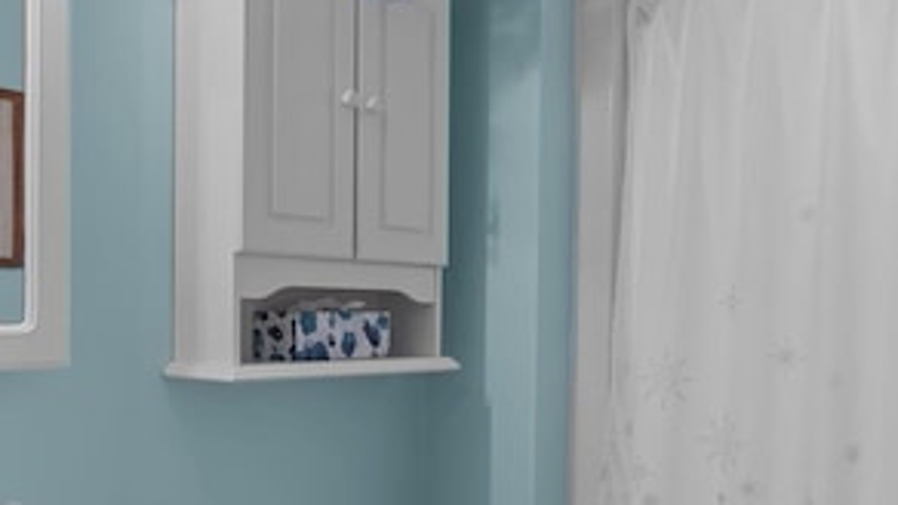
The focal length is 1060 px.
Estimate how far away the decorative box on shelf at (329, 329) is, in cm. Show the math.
Opposite edges: (250, 334), (391, 331)
Physical size ≈ 24.4 cm
Size in the image = √((391 - 250)² + (334 - 331)²) = 141 px
Depth = focal length × physical size / size in the image = 1060 × 24.4 / 141 = 183.4 cm
